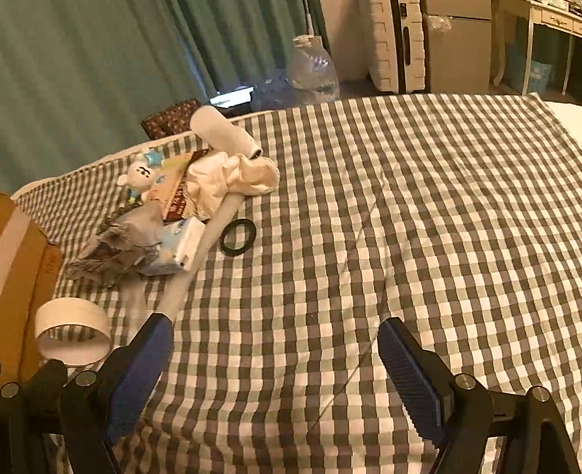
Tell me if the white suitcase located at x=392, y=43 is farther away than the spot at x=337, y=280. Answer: yep
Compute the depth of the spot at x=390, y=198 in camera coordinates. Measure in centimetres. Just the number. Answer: 27.0
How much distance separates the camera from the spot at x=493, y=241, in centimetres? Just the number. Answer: 21.7
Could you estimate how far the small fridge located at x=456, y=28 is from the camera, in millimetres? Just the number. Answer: 1040
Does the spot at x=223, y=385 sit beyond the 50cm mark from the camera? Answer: nope
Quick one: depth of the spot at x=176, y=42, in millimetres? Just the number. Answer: 1486
